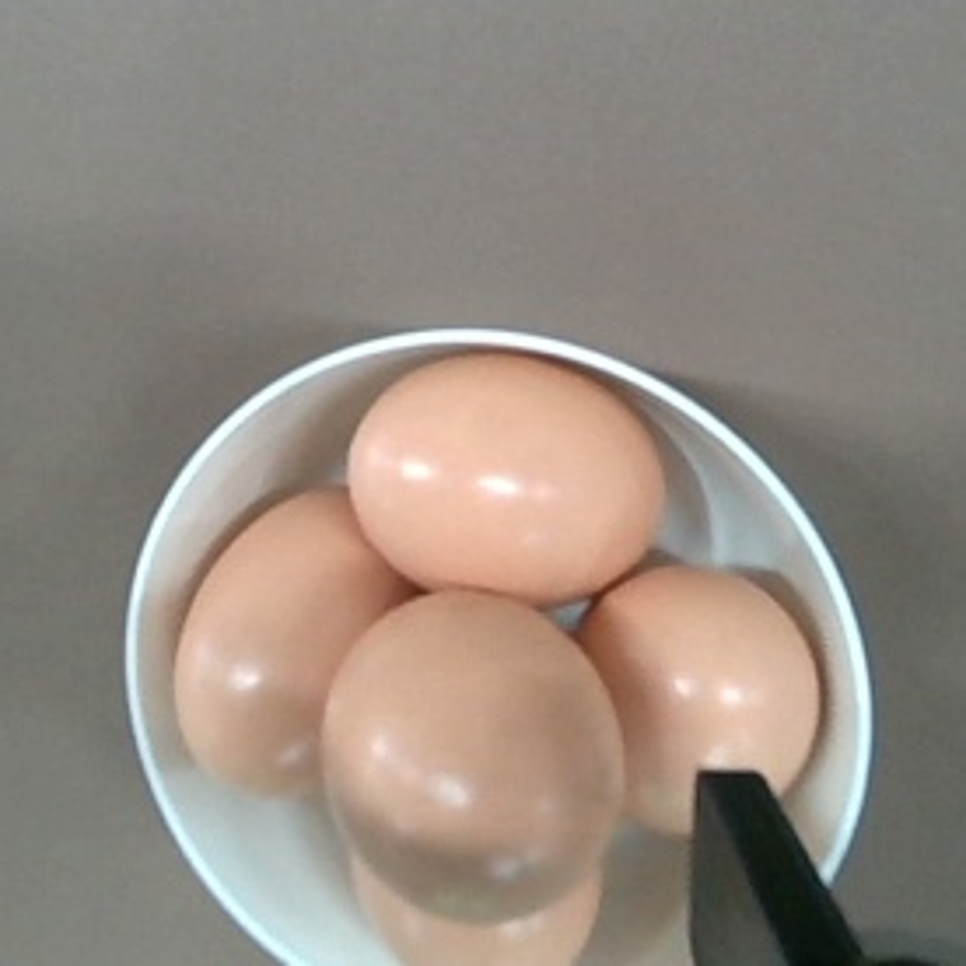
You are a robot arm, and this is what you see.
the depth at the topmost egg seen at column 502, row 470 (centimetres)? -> It's 20 centimetres away.
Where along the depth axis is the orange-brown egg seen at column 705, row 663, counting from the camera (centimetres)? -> The orange-brown egg seen at column 705, row 663 sits about 20 centimetres away.
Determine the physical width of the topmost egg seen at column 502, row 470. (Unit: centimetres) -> Around 5 centimetres, I'd say.
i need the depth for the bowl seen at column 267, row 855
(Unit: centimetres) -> 23 centimetres, roughly.
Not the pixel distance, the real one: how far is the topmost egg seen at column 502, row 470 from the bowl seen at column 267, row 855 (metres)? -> 0.08 metres or so.
